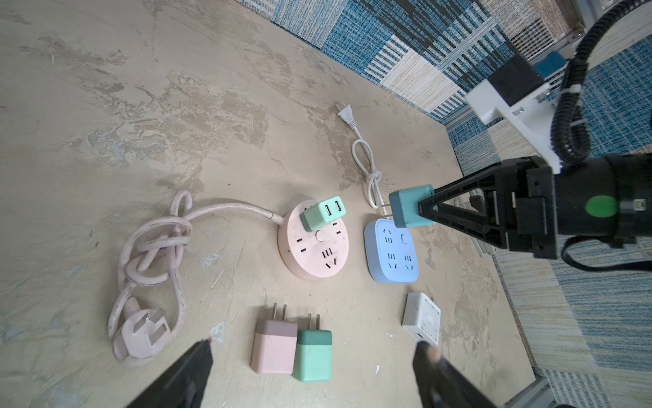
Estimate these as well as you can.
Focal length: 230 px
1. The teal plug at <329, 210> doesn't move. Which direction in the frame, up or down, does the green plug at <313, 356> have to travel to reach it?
up
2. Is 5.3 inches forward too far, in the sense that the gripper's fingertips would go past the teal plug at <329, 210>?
Nope
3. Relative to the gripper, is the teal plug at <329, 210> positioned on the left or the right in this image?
right
